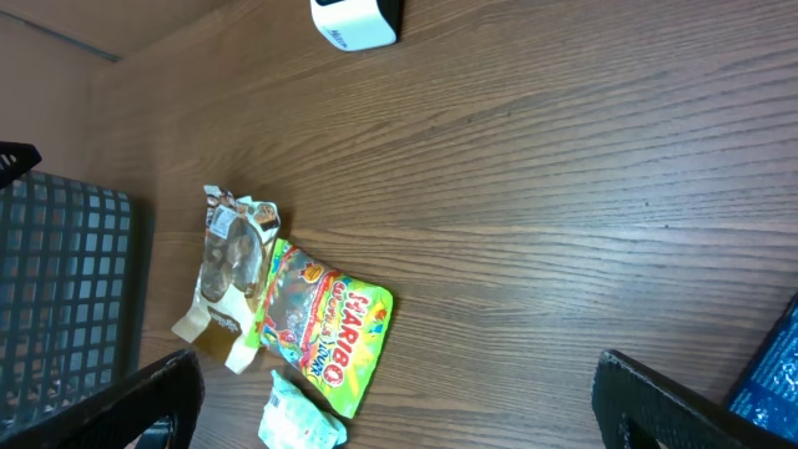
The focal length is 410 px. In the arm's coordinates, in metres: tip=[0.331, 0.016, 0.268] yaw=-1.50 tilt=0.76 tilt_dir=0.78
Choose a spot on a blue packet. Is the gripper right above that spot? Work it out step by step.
Blue packet: at (763, 398)
Where the gripper would land: (574, 301)
Offset right in the picture ≈ 0.108 m
Offset up in the picture ≈ -0.050 m
Picture right, in the arm's axes = (cos(yaw), sin(yaw)) = (cos(-1.50), sin(-1.50)) = (0.071, -0.997)
Picture up, in the arm's axes = (-sin(yaw), cos(yaw)) = (0.997, 0.071)
Move = offset right × picture right + offset up × picture up = 0.108 × (0.071, -0.997) + (-0.050) × (0.997, 0.071) = (-0.042, -0.111) m
New position = tip + move = (0.331, 0.016) + (-0.042, -0.111) = (0.289, -0.095) m
Distance to move = √((-0.042)² + (-0.111)²) = 0.119 m
Lined up (within 0.02 m)? 0.119 ≥ 0.02, so no
